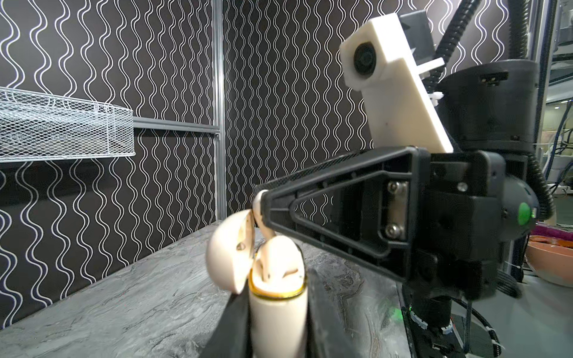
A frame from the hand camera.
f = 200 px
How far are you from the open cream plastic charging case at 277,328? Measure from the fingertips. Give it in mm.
29
